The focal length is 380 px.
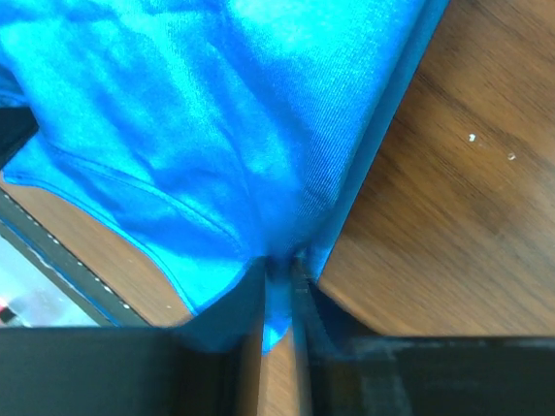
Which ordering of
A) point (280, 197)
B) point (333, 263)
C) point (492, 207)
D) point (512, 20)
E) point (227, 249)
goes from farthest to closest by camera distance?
point (227, 249)
point (333, 263)
point (280, 197)
point (492, 207)
point (512, 20)

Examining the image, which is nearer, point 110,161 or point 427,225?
point 427,225

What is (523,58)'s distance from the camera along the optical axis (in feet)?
0.30

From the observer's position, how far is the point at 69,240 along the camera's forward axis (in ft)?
1.15

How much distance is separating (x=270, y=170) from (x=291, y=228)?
2.4 centimetres

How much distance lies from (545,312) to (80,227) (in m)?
0.32

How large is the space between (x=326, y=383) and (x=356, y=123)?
0.09m

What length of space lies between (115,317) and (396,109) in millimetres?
384

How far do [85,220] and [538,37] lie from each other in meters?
0.30

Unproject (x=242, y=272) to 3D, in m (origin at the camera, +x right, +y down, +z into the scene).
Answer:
(-0.019, 0.035, 0.203)

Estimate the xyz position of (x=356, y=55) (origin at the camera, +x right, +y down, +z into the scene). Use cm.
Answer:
(2.2, -4.3, 10.7)

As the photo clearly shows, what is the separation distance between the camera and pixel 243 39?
12.2 cm

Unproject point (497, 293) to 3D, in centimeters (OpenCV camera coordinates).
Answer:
(7.8, 3.0, 13.4)

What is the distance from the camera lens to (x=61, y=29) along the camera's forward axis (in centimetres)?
17.4

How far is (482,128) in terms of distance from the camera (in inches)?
4.17

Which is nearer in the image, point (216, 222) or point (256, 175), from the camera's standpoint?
point (256, 175)

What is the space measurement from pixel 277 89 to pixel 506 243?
8.9 cm

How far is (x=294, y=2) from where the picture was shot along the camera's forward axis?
0.11 m

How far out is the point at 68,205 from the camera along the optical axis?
301 millimetres

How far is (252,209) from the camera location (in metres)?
0.17

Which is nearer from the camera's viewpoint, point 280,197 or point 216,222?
point 280,197

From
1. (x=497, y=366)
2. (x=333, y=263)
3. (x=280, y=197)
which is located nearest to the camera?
(x=497, y=366)

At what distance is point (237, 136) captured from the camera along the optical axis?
15.0 cm
